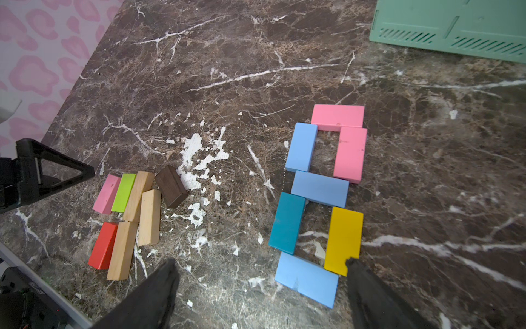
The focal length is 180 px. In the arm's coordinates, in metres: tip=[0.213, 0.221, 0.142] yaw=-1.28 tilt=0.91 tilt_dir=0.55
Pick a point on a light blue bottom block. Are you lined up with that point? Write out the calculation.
Light blue bottom block: pixel (307, 280)
Where the gripper would land if it went straight down: (296, 259)
Offset right in the picture ≈ 0.010 m
Offset up in the picture ≈ -0.018 m
Picture right, in the arm's axes = (cos(yaw), sin(yaw)) = (cos(-1.28), sin(-1.28)) = (0.287, -0.958)
Picture up, in the arm's axes = (-sin(yaw), cos(yaw)) = (0.958, 0.287)
Move = offset right × picture right + offset up × picture up = 0.010 × (0.287, -0.958) + (-0.018) × (0.958, 0.287) = (-0.014, -0.015) m
New position = tip + move = (0.213, 0.221) + (-0.014, -0.015) = (0.199, 0.206) m
Distance to move = √((-0.014)² + (-0.015)²) = 0.021 m
Lined up (within 0.02 m)? 0.021 ≥ 0.02, so no
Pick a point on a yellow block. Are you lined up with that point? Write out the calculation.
Yellow block: pixel (344, 236)
Where the gripper would land if it went straight down: (296, 259)
Offset right in the picture ≈ 0.051 m
Offset up in the picture ≈ 0.021 m
Picture right, in the arm's axes = (cos(yaw), sin(yaw)) = (cos(-1.28), sin(-1.28)) = (0.287, -0.958)
Picture up, in the arm's axes = (-sin(yaw), cos(yaw)) = (0.958, 0.287)
Move = offset right × picture right + offset up × picture up = 0.051 × (0.287, -0.958) + 0.021 × (0.958, 0.287) = (0.035, -0.043) m
New position = tip + move = (0.213, 0.221) + (0.035, -0.043) = (0.248, 0.178) m
Distance to move = √(0.035² + (-0.043)²) = 0.055 m
Lined up (within 0.02 m)? 0.055 ≥ 0.02, so no
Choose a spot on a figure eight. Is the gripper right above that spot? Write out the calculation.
Figure eight: pixel (320, 188)
Where the gripper would land if it went straight down: (296, 259)
Offset right in the picture ≈ 0.033 m
Offset up in the picture ≈ 0.071 m
Picture right, in the arm's axes = (cos(yaw), sin(yaw)) = (cos(-1.28), sin(-1.28)) = (0.287, -0.958)
Picture up, in the arm's axes = (-sin(yaw), cos(yaw)) = (0.958, 0.287)
Move = offset right × picture right + offset up × picture up = 0.033 × (0.287, -0.958) + 0.071 × (0.958, 0.287) = (0.077, -0.011) m
New position = tip + move = (0.213, 0.221) + (0.077, -0.011) = (0.290, 0.210) m
Distance to move = √(0.077² + (-0.011)²) = 0.078 m
Lined up (within 0.02 m)? 0.078 ≥ 0.02, so no
